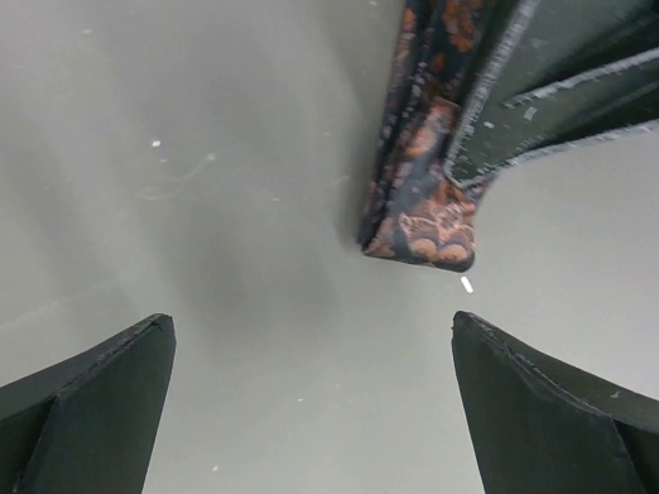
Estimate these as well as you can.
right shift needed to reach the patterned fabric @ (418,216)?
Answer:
Yes.
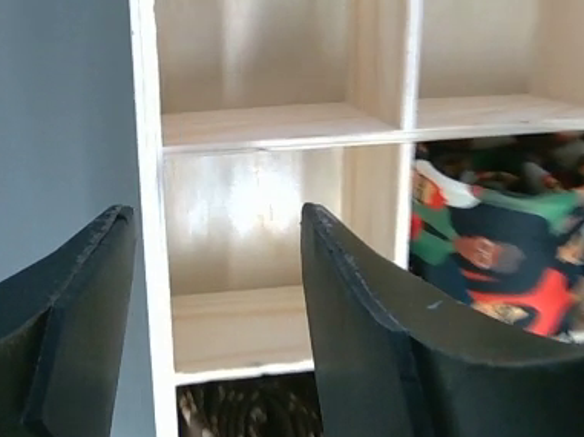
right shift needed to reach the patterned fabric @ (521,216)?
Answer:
Yes.
